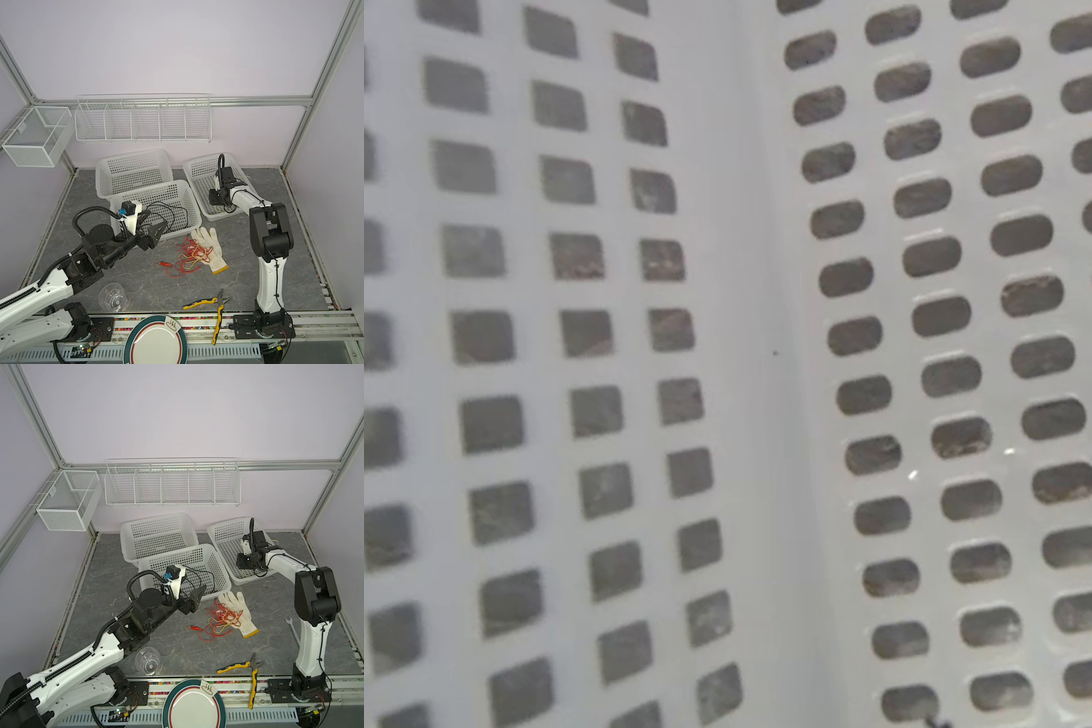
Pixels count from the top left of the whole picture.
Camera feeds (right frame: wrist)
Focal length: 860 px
- depth reading for the point at x=900, y=212: 146mm
- viewer distance to the point at x=583, y=13: 145mm
- true distance the point at x=815, y=599 to the point at x=898, y=375: 37mm
- spatial distance the point at x=583, y=13 to the point at x=900, y=212: 55mm
- 3D dist the point at x=504, y=366 to the point at x=377, y=82: 35mm
- depth of the point at x=898, y=375: 144mm
